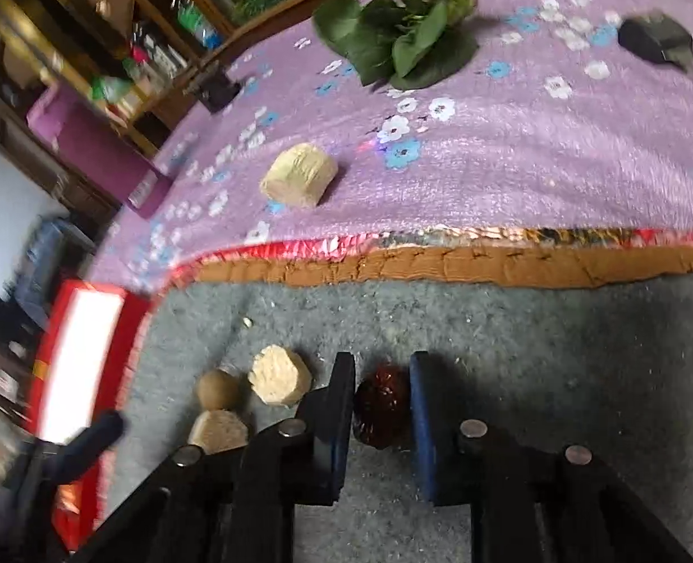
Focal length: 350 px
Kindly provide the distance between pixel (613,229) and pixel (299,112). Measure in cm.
27.5
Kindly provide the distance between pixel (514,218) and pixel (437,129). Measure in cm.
8.5
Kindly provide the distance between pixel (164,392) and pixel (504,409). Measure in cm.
20.0
